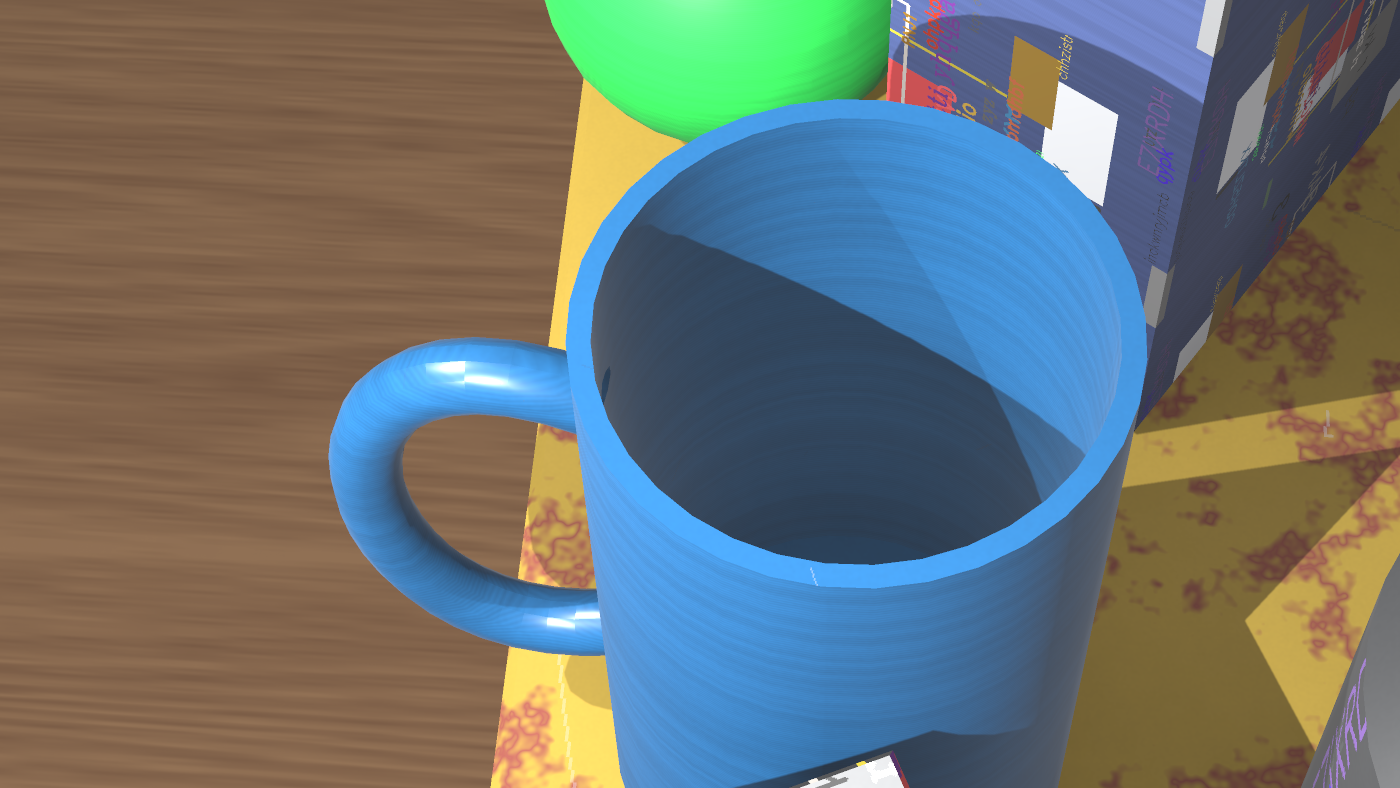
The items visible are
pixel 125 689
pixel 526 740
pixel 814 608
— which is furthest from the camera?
pixel 125 689

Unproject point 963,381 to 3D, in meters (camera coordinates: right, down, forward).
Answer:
(0.037, -0.002, 0.386)

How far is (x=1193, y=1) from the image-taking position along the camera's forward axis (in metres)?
0.36

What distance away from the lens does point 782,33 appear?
43.5 centimetres

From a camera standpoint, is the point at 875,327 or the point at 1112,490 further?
the point at 875,327

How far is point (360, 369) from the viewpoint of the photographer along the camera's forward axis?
127.3 cm

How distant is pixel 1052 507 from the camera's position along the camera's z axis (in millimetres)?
313

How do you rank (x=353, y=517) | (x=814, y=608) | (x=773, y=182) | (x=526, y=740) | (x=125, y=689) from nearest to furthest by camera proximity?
(x=814, y=608) → (x=773, y=182) → (x=353, y=517) → (x=526, y=740) → (x=125, y=689)

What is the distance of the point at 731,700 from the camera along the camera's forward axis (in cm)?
34.2

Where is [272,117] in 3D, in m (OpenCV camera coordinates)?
(-0.212, -0.137, 1.352)

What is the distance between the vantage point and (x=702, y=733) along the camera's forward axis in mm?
357

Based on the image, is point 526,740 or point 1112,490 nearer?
point 1112,490

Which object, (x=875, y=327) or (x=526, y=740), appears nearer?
(x=875, y=327)

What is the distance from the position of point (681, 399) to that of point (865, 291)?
30 millimetres

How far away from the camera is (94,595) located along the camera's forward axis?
1215 millimetres

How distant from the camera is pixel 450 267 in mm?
1302

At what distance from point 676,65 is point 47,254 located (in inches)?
36.47

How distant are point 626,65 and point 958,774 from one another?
0.465 ft

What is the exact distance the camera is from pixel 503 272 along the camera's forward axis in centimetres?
130.0

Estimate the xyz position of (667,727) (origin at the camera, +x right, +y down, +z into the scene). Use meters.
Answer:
(-0.004, 0.045, 0.365)

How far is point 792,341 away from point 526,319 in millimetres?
905

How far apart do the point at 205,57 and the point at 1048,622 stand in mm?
1095

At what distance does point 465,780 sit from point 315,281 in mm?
271
